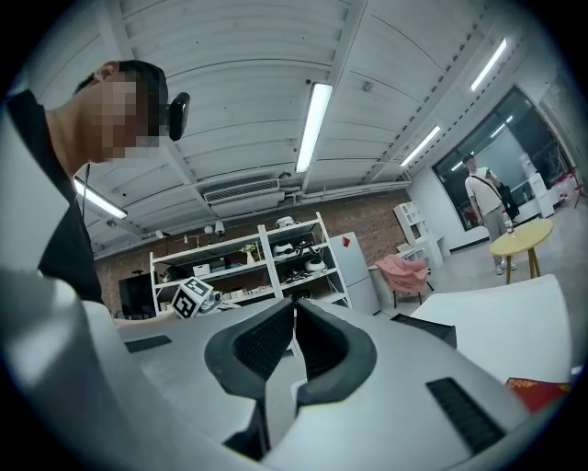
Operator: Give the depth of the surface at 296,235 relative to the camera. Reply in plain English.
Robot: The depth is 9.5 feet.
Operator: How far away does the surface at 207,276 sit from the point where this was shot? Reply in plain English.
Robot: Approximately 6.0 feet.
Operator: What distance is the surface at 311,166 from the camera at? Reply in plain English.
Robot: Approximately 7.7 feet.
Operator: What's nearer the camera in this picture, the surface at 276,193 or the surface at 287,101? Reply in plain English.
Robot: Pretty sure it's the surface at 287,101.
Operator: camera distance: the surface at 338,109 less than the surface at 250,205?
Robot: Yes
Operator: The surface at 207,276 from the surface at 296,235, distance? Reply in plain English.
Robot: Just about 5.9 feet.
